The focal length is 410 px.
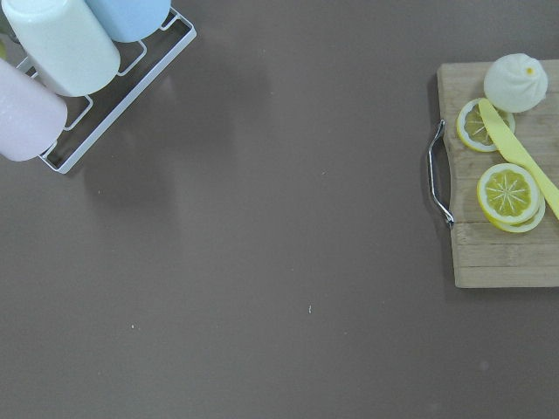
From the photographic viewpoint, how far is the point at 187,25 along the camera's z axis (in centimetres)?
47.0

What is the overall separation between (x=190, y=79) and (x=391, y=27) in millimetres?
235

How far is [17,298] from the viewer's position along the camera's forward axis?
0.434 m

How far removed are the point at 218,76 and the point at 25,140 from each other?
209mm

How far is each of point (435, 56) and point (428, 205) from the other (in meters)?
0.169

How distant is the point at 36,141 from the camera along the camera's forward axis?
35.8 cm

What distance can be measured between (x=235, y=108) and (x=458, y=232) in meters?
0.269

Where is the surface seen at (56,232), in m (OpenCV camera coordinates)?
(-0.244, 0.023, 0.444)

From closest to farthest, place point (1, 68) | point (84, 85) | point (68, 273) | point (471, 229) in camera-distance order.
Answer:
point (1, 68)
point (84, 85)
point (471, 229)
point (68, 273)

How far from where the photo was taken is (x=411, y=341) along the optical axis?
404mm

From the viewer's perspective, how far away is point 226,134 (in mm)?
450

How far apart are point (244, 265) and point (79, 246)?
180mm

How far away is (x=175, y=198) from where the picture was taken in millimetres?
442

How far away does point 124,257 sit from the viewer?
17.12 inches

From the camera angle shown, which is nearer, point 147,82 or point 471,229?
point 471,229

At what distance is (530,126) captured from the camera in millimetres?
416

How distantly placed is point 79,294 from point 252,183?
0.218 metres

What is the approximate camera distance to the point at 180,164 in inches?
17.63

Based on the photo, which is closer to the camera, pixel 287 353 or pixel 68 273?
pixel 287 353

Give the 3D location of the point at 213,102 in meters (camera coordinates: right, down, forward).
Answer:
(-0.075, -0.123, 0.457)

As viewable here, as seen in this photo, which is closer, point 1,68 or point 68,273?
point 1,68

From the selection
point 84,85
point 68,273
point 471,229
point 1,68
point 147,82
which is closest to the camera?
point 1,68

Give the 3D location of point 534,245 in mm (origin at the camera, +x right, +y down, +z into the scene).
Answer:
(249, 33, 396)
